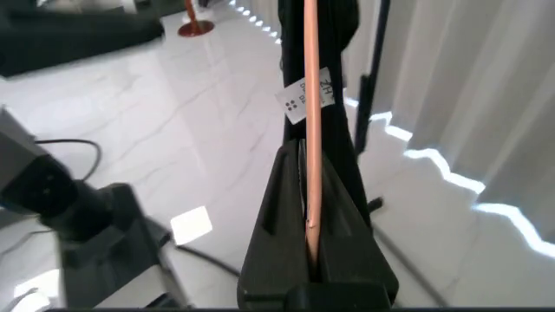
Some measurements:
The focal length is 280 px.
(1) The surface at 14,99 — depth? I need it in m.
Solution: That's 2.67 m.
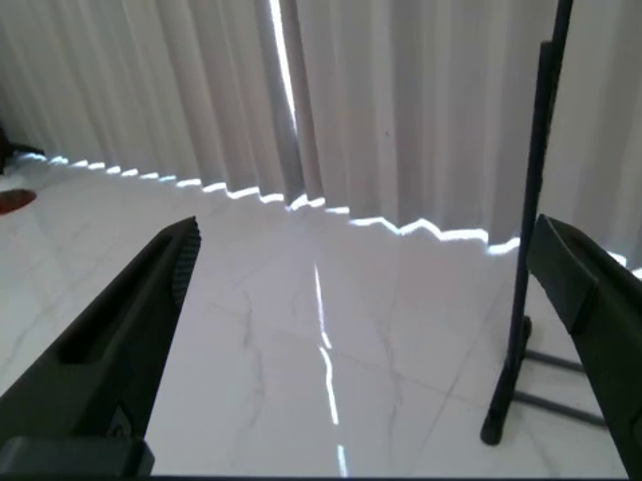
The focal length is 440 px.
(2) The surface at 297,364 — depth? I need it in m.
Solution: That's 1.20 m.
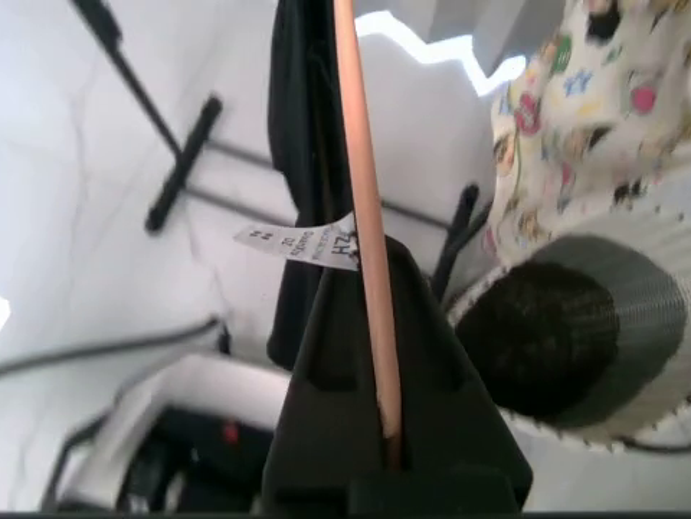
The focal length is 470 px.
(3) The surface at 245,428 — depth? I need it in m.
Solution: That's 0.83 m.
